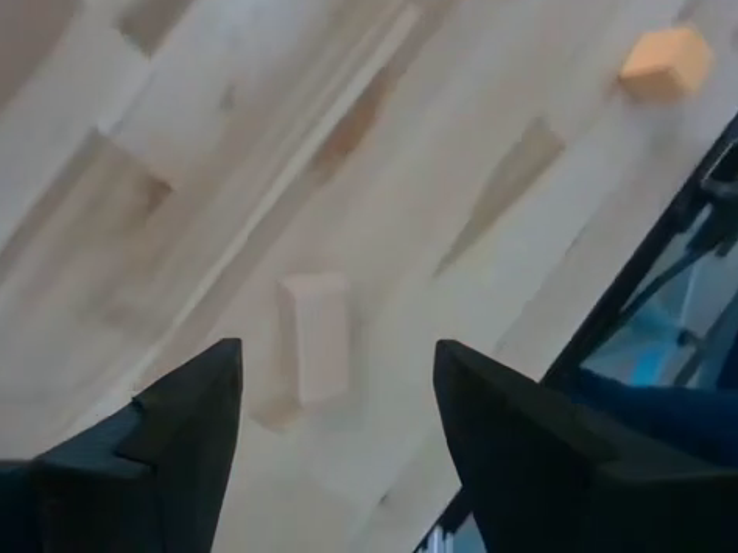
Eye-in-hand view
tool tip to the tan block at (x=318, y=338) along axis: 6in
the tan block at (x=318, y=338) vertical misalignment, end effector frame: 3in down
